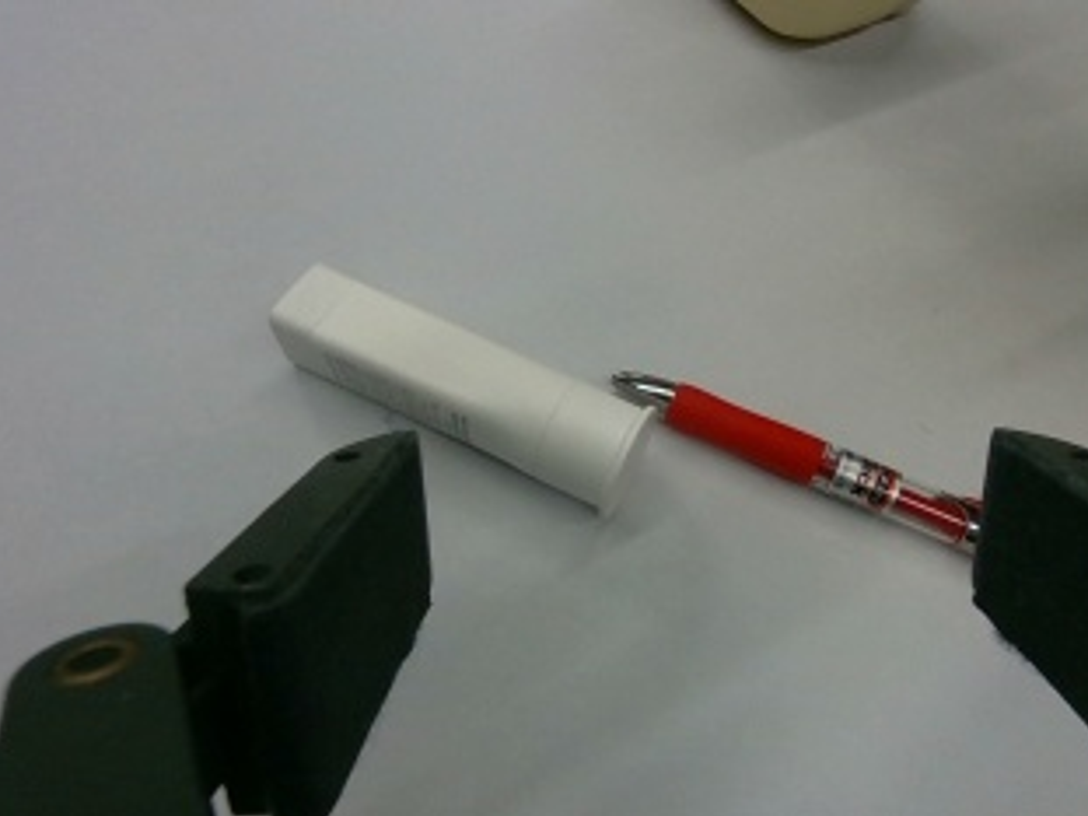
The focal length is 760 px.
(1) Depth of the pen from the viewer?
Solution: Looks like 185 millimetres.
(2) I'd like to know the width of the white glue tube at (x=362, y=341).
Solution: roughly 23 millimetres
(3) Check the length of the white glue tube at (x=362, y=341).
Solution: Around 90 millimetres long.
